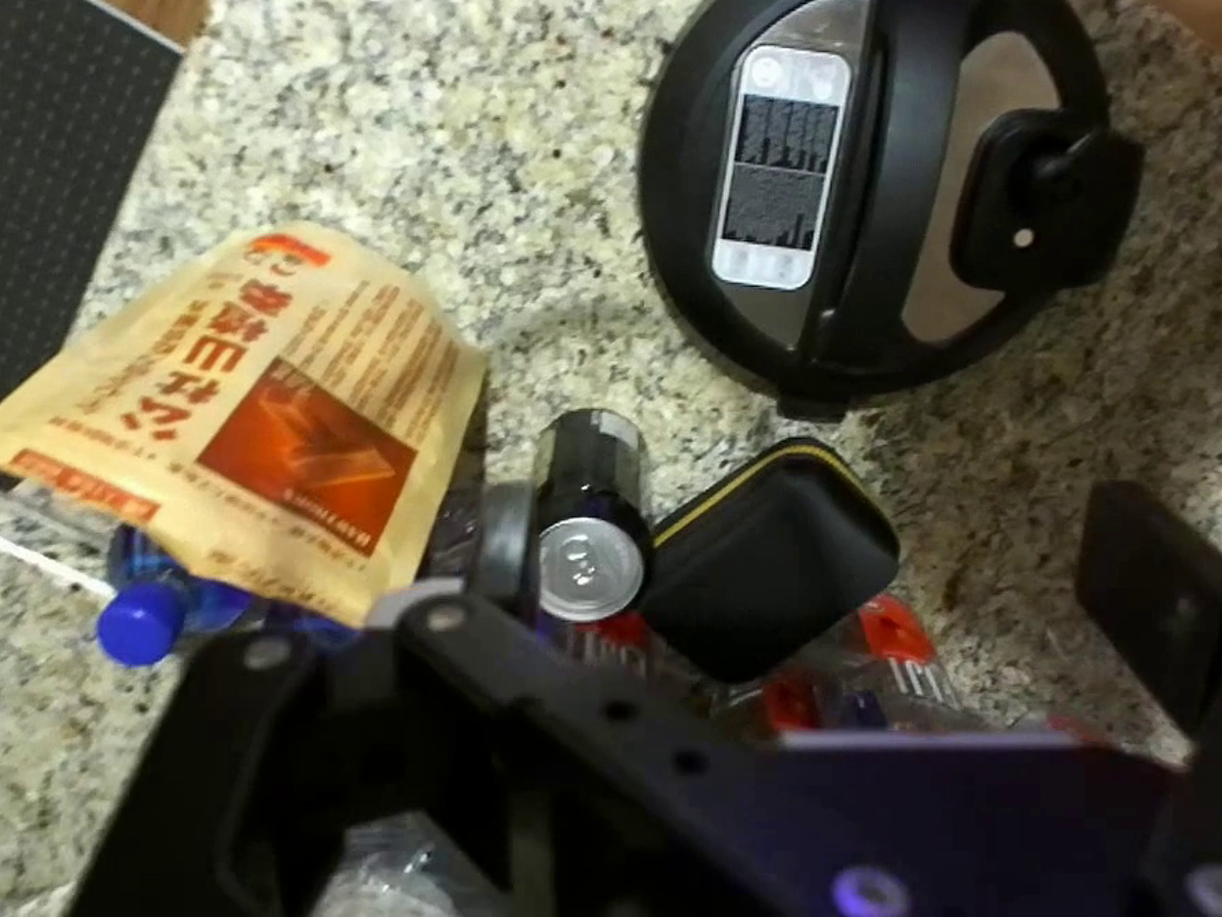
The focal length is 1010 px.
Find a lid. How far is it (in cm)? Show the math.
Location: (887, 172)
Opposite edges: (649, 263), (1096, 52)
Size in the image = √((1096 − 649)² + (263 − 52)²) = 494 px
Physical size ≈ 22.0 cm
Distance from the camera = focal length × physical size ÷ size in the image = 1010 × 22.0 ÷ 494 = 45.0 cm
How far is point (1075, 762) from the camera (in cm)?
9.4
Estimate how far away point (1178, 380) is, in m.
0.552
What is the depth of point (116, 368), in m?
0.393
